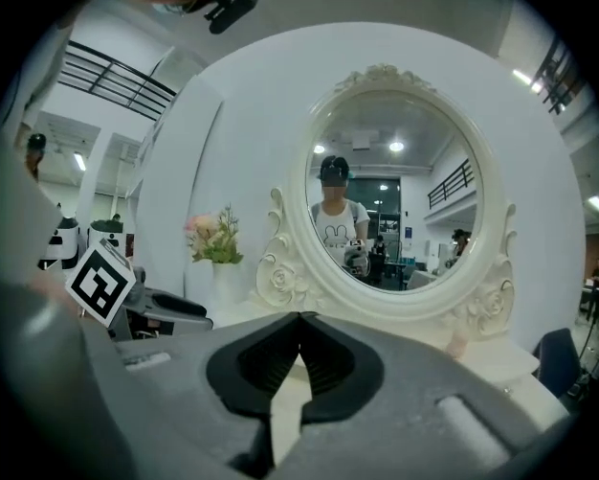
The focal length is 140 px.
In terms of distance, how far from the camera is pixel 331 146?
35.2 cm

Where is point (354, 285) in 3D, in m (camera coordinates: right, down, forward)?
(0.112, 0.094, 0.276)

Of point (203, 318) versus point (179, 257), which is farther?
point (179, 257)

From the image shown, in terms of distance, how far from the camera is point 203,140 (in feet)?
2.033

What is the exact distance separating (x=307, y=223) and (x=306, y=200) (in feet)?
0.196

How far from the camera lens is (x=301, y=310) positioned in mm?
327

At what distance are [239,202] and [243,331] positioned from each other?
0.482 metres

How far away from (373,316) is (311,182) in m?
0.339

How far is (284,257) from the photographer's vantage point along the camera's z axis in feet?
1.170

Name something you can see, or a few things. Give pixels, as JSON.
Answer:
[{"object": "oval mirror", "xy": [394, 196]}]

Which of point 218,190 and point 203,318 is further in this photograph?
point 218,190

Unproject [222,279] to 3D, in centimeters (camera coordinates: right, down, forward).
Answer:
(-21.2, 10.8, 36.3)

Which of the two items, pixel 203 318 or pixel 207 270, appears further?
pixel 207 270

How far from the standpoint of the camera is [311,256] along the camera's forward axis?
0.313 m

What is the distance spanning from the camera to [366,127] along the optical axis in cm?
32.5

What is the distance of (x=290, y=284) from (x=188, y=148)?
820 millimetres

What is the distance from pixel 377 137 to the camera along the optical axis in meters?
0.315

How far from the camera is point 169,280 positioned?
1.803ft
